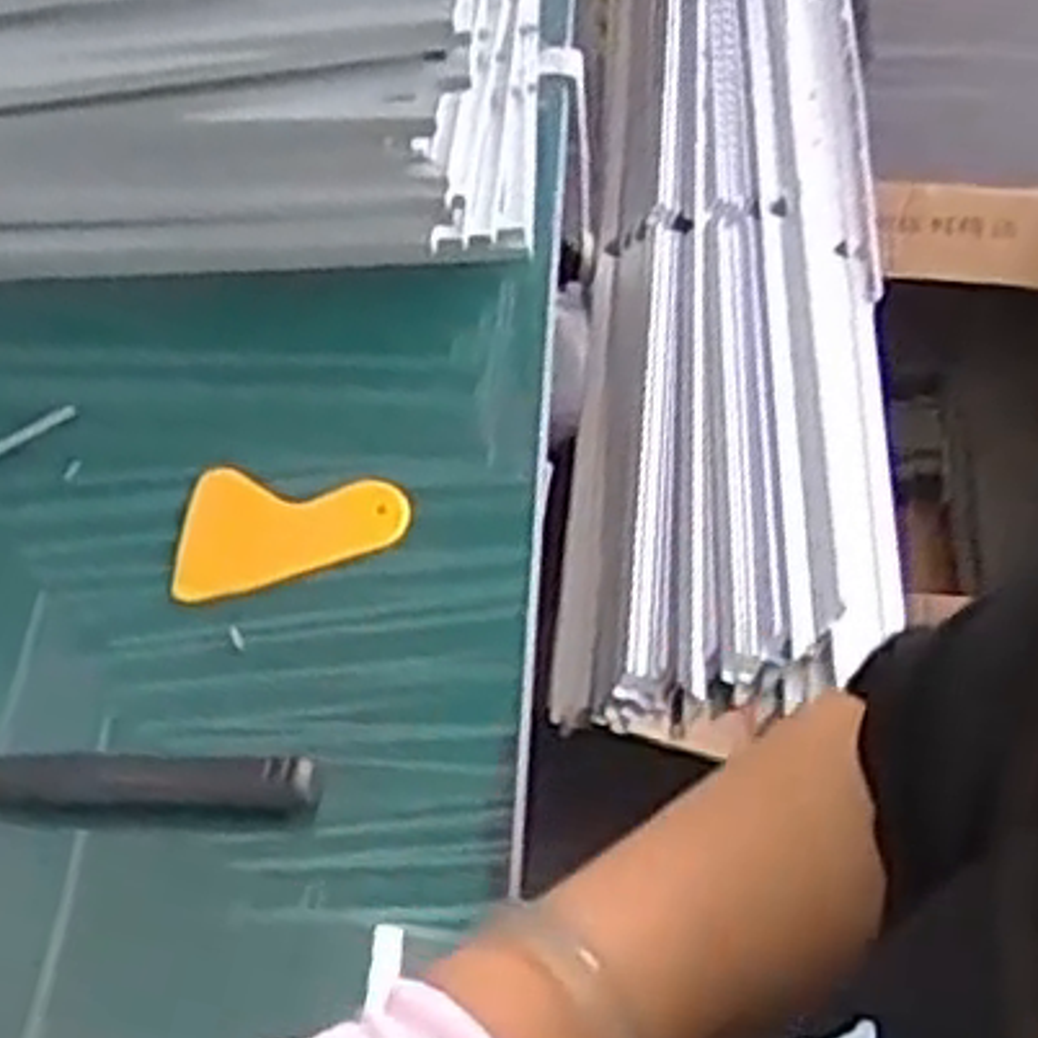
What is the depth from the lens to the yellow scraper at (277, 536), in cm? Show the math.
Edges: (181, 520), (405, 539)
Physical size across the line of sight ≈ 10.3 cm
Size in the image = √((405 − 181)² + (539 − 520)²) = 225 px
Focal length ≈ 1550 px
Distance = focal length × physical size / size in the image = 1550 × 10.3 / 225 = 71.0 cm
